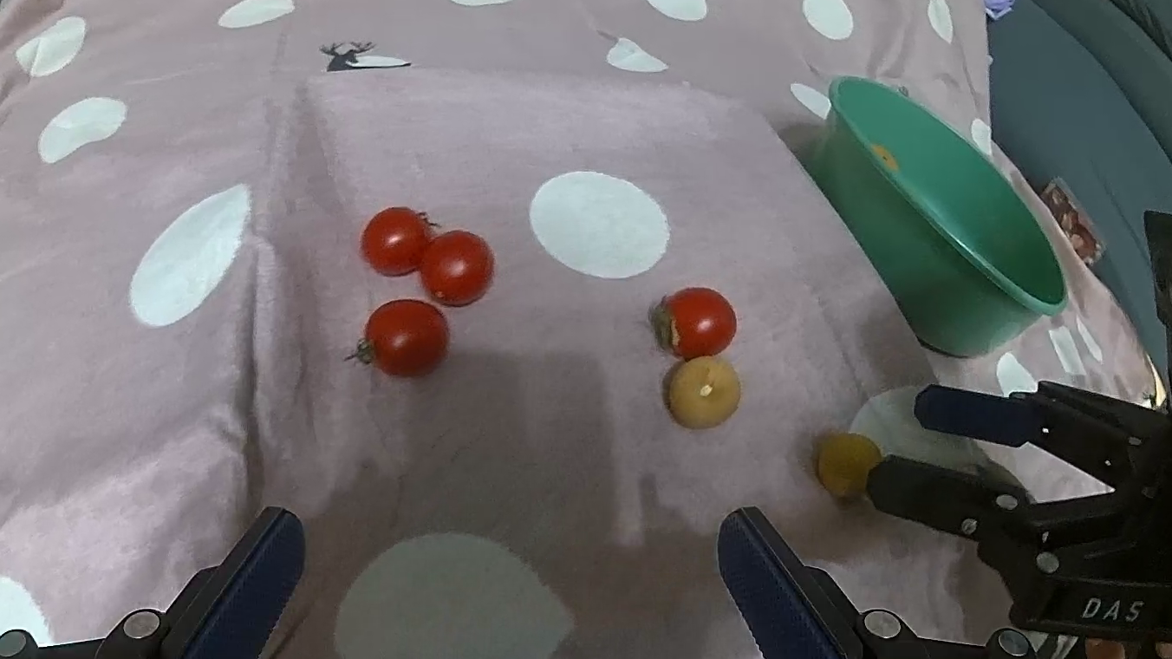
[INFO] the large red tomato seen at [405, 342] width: 29 mm.
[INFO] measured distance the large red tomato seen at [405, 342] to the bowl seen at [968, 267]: 255 mm.
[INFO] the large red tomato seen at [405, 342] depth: 175 mm.
